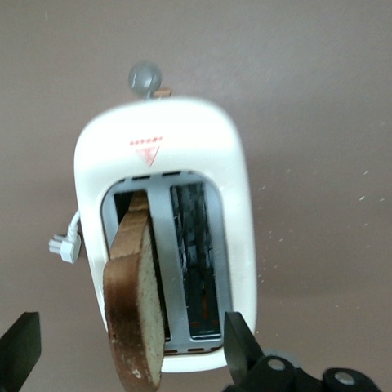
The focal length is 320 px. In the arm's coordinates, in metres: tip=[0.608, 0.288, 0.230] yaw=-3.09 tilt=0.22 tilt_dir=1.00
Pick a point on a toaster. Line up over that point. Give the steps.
Toaster: pixel (162, 162)
Spot straight below the gripper: (135, 311)
Gap right in the picture ≈ 0.010 m
Gap up in the picture ≈ 0.071 m
Picture right, in the arm's axes = (cos(yaw), sin(yaw)) = (cos(-3.09), sin(-3.09)) = (-0.999, -0.052)
Picture up, in the arm's axes = (-sin(yaw), cos(yaw)) = (0.052, -0.999)
Move = gap right × picture right + gap up × picture up = 0.010 × (-0.999, -0.052) + 0.071 × (0.052, -0.999) = (-0.006, -0.071) m
New position = tip + move = (0.608, 0.288) + (-0.006, -0.071) = (0.602, 0.217) m
Length of the move = √((-0.006)² + (-0.071)²) = 0.071 m
Already lined up (within 0.02 m)? 0.071 ≥ 0.02, so no
